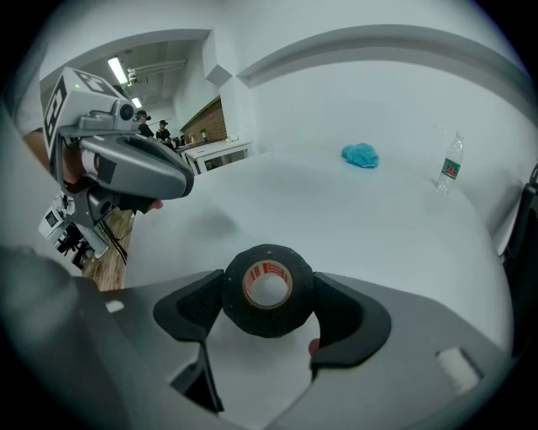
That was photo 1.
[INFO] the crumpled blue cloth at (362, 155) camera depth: 391 mm
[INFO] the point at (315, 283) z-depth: 96 mm
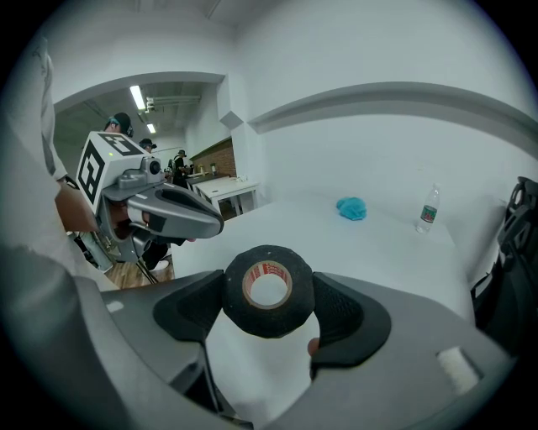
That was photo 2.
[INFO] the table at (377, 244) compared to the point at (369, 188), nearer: the table at (377, 244)
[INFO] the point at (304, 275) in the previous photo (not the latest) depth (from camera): 102 mm
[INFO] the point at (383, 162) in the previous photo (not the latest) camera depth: 459 mm
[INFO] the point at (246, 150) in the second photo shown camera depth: 1477 mm
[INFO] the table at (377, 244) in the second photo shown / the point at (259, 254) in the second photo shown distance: 490 mm
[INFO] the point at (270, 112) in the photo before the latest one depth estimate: 1040 mm
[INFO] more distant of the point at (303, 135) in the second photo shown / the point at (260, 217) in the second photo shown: the point at (303, 135) in the second photo shown
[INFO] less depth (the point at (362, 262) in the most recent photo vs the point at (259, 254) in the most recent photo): the point at (259, 254) in the most recent photo
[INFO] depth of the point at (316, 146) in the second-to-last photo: 733 mm
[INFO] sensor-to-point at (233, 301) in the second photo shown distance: 75 mm
